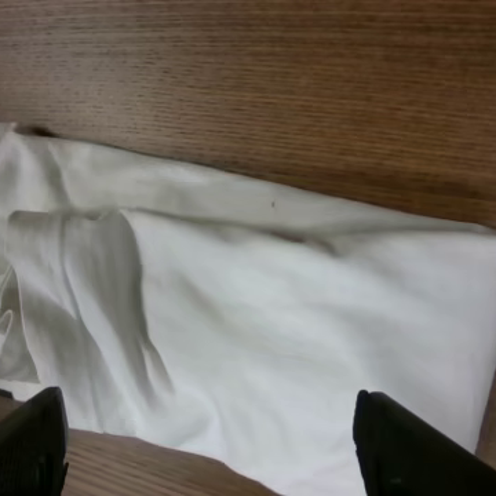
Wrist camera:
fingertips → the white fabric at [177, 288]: 4.0 inches
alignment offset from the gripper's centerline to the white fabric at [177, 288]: left 0.8 inches / down 1.0 inches
